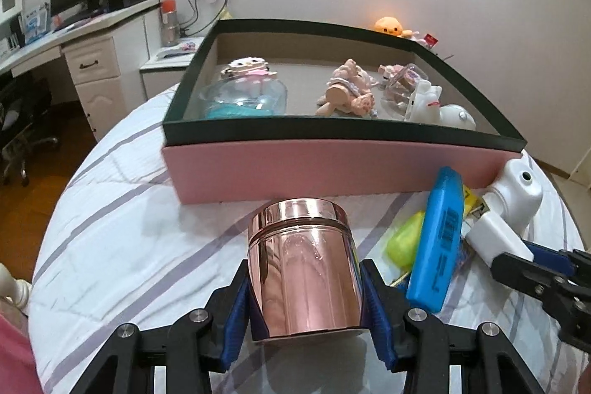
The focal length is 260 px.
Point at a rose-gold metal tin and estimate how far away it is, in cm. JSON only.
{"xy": [305, 272], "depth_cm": 8.6}
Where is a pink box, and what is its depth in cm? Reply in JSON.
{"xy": [332, 171], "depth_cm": 15.2}
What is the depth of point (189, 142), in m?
0.12
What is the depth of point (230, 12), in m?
1.01
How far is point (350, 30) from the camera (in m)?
0.28
